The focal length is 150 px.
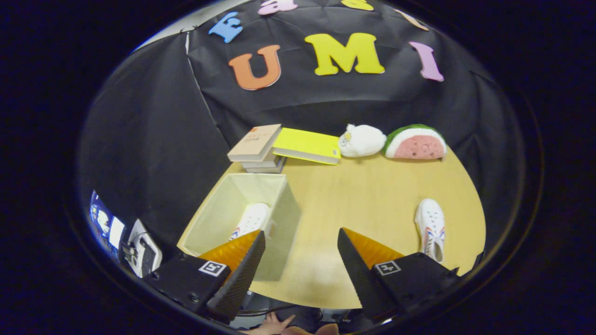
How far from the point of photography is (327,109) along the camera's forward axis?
720 mm

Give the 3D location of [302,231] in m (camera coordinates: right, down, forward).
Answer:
(0.000, 0.195, 0.389)

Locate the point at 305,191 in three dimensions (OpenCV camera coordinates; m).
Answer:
(0.010, 0.081, 0.507)

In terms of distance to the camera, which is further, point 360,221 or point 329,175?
point 329,175

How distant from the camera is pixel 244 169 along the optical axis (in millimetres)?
601

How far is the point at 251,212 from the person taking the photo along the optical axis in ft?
1.41

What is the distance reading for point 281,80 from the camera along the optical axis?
645mm

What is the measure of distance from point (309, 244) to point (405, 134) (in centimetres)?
54.3

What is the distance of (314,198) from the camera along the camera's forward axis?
47.7 centimetres

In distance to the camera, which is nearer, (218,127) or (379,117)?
(379,117)

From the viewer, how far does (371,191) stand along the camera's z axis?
43.7 centimetres

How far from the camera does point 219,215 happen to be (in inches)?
13.83

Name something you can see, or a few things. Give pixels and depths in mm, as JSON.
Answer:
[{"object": "open storage box", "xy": [284, 218], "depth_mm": 323}]

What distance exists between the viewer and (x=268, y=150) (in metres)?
0.57

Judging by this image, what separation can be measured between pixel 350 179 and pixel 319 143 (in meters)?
0.21

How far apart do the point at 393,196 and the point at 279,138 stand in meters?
0.48

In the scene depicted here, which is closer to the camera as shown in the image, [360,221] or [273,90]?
[360,221]

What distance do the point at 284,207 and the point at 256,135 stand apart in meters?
0.46
